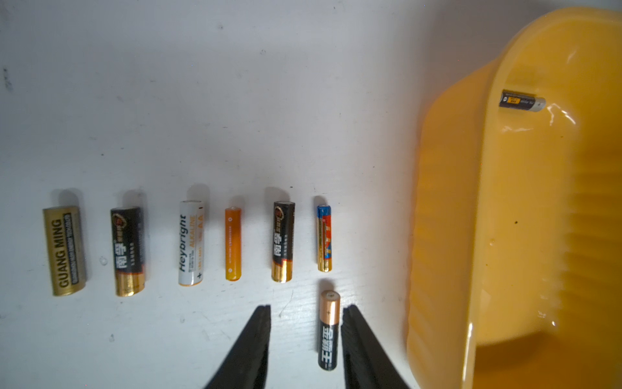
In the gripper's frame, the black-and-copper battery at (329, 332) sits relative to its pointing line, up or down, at 60 mm down.
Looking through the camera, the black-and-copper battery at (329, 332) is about 149 mm away.
